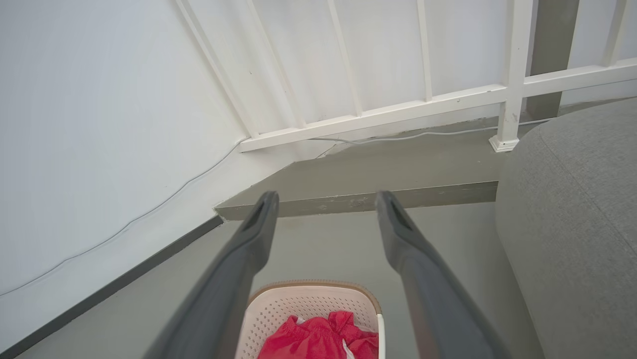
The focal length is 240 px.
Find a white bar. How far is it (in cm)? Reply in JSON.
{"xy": [487, 95], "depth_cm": 60.9}
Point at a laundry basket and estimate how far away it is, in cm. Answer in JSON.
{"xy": [308, 299], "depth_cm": 49.8}
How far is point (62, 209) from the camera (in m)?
0.69
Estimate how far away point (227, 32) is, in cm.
74.1
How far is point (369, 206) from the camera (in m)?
0.74
